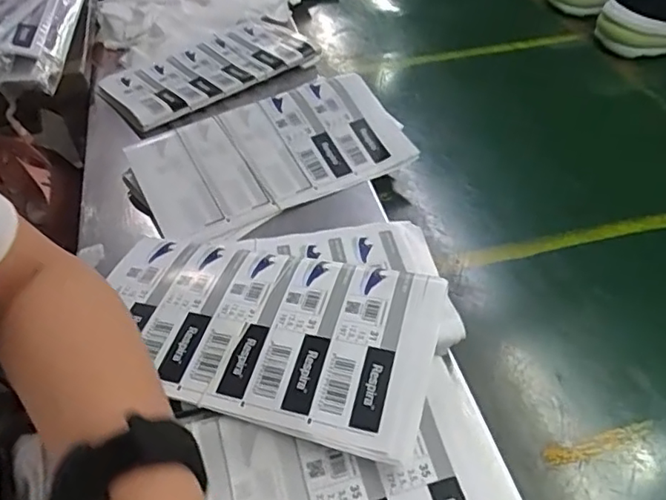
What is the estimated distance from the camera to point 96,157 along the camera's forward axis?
0.690 m

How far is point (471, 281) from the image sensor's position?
1.621ft

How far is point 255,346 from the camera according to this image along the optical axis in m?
0.383

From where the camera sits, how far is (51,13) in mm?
668

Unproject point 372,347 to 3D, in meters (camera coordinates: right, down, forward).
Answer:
(0.026, 0.064, 0.376)

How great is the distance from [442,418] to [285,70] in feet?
1.530

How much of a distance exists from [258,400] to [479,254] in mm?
250

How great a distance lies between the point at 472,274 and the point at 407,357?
152mm

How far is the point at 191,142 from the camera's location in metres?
0.549

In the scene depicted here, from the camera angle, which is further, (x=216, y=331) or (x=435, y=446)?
(x=216, y=331)

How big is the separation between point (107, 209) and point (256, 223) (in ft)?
0.932

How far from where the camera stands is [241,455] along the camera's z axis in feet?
1.154

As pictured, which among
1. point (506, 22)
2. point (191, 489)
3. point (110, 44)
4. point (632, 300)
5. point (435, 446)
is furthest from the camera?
point (506, 22)

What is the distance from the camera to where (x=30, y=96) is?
25.80 inches

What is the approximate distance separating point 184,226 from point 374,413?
0.241m

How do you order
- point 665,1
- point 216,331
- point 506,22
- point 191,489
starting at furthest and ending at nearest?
point 506,22 → point 665,1 → point 216,331 → point 191,489

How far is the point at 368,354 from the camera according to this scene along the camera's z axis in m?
0.375

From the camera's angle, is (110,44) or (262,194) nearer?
(262,194)

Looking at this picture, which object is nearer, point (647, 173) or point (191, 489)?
point (191, 489)

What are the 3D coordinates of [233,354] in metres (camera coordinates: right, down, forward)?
(-0.066, 0.069, 0.381)

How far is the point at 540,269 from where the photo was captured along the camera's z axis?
499 mm

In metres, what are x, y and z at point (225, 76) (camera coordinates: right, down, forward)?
(-0.123, -0.199, 0.663)

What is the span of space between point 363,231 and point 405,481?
210 mm
